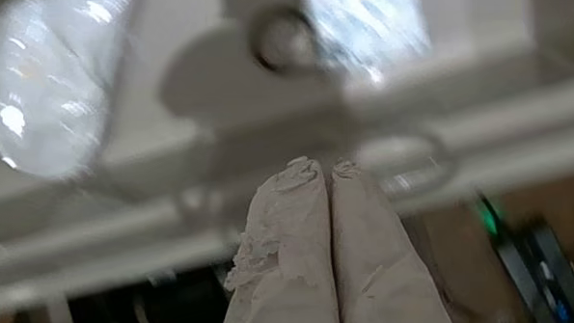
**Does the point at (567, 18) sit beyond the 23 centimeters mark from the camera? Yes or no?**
yes

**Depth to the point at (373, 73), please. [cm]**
Maybe 59.3 centimeters.

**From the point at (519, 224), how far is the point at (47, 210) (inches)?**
About 32.8 inches.

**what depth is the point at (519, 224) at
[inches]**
Approximately 44.8 inches.

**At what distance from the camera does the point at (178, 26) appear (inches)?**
It's about 24.4 inches away.

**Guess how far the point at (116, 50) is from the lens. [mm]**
Close to 600 millimeters.

